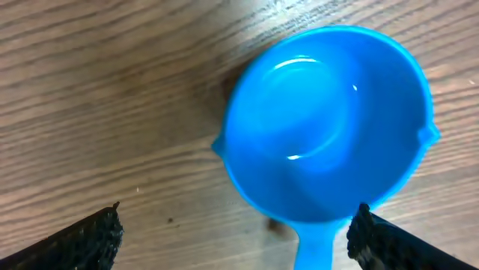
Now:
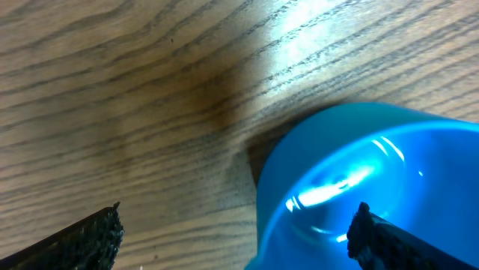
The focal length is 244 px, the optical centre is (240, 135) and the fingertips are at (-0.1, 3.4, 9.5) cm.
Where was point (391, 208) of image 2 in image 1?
[339, 129]
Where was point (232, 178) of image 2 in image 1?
[210, 108]
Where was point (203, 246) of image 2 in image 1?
[188, 169]
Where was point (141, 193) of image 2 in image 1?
[137, 121]
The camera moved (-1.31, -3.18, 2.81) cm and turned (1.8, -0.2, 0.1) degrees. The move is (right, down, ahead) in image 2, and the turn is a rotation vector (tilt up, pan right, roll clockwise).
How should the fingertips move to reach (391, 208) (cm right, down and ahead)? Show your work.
In image 1: (339, 129)
Lens distortion: small
Corrected for the turn = (339, 129) rotated by (-1.8, 0.2, -0.1) degrees = (340, 136)
Disparity in y = 136 - 208 = -72 px
Pixels from centre = 136 - 135 = 1 px
Depth = (focal length * move down - pixels from centre * move ahead) / disparity = (244 * (-3.18) - 1 * 2.81) / (-72) = (-775.92 - 2.81) / (-72) = -778.73 / (-72) = 10.8 cm
Right of the camera = (x - centre x) * depth / focal length = (391 - 240) * 10.8 / 244 = 6.7 cm
Down from the camera = (y - centre y) * depth / focal length = (208 - 135) * 10.8 / 244 = 3.2 cm
Offset = (right, down, depth) - fingertips = (6.7, 3.2, 10.8) - (-0.1, 3.4, 9.5) = (6.8, -0.2, 1.3) cm
Would the fingertips close on that exact spot? no
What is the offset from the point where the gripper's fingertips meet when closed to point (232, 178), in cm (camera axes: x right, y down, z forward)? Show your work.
In image 1: (210, 108)
Lens distortion: small
Corrected for the turn = (210, 108) rotated by (-1.8, 0.2, -0.1) degrees = (211, 116)
Disparity in y = 116 - 178 = -62 px
Pixels from centre = 116 - 135 = -19 px
Depth = (focal length * move down - pixels from centre * move ahead) / disparity = (244 * (-3.18) - (-19) * 2.81) / (-62) = (-775.92 - (-53.39)) / (-62) = -722.53 / (-62) = 11.7 cm
Right of the camera = (x - centre x) * depth / focal length = (232 - 240) * 11.7 / 244 = -0.4 cm
Down from the camera = (y - centre y) * depth / focal length = (178 - 135) * 11.7 / 244 = 2.1 cm
Offset = (right, down, depth) - fingertips = (-0.4, 2.1, 11.7) - (-0.1, 3.4, 9.5) = (-0.3, -1.3, 2.2) cm
Would the fingertips close on that exact spot? no
